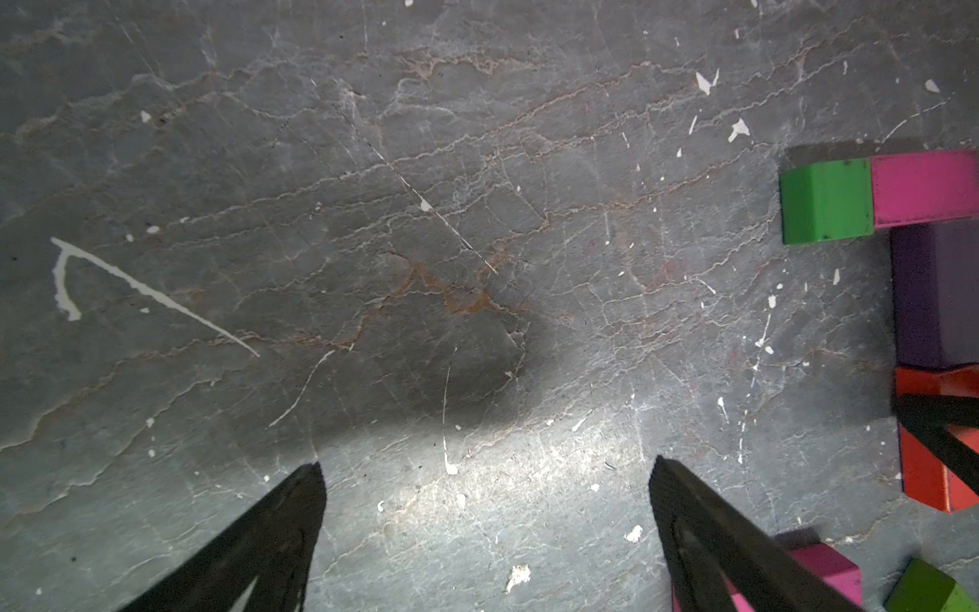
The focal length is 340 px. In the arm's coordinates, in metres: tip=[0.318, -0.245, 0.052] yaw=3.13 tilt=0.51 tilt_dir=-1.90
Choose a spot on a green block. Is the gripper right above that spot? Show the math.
Green block: pixel (827, 192)
Where the gripper would land: (471, 433)
Offset right in the image ≈ 0.145 m
Offset up in the image ≈ 0.090 m
Image right, in the arm's axes = (cos(yaw), sin(yaw)) = (cos(3.13), sin(3.13)) = (-1.000, 0.012)
Image up, in the arm's axes = (-sin(yaw), cos(yaw)) = (-0.012, -1.000)
Move = offset right × image right + offset up × image up = 0.145 × (-1.000, 0.012) + 0.090 × (-0.012, -1.000) = (-0.146, -0.088) m
Target = tip + move = (0.318, -0.245) + (-0.146, -0.088) = (0.172, -0.333) m
Length of the move = √((-0.146)² + (-0.088)²) = 0.170 m
Lined up (within 0.02 m)? 0.170 ≥ 0.02, so no
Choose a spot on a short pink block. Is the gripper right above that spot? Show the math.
Short pink block: pixel (817, 557)
Where the gripper would land: (471, 433)
Offset right in the image ≈ 0.156 m
Offset up in the image ≈ -0.060 m
Image right, in the arm's axes = (cos(yaw), sin(yaw)) = (cos(3.13), sin(3.13)) = (-1.000, 0.012)
Image up, in the arm's axes = (-sin(yaw), cos(yaw)) = (-0.012, -1.000)
Move = offset right × image right + offset up × image up = 0.156 × (-1.000, 0.012) + (-0.060) × (-0.012, -1.000) = (-0.155, 0.062) m
Target = tip + move = (0.318, -0.245) + (-0.155, 0.062) = (0.163, -0.183) m
Length of the move = √((-0.155)² + 0.062²) = 0.167 m
Lined up (within 0.02 m)? 0.167 ≥ 0.02, so no
